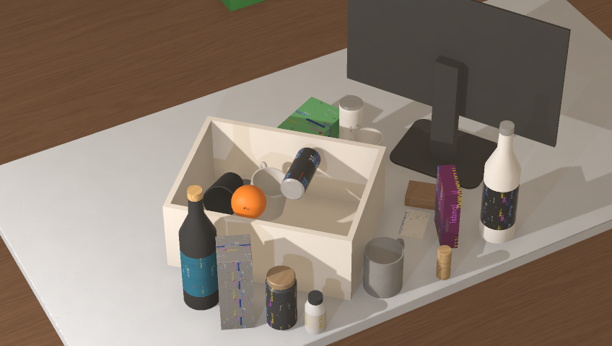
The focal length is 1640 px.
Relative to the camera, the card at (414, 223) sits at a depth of 3.6 m.
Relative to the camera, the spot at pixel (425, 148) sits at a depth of 3.7 m.
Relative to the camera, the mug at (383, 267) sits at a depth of 3.3 m.
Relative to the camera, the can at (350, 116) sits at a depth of 3.7 m.
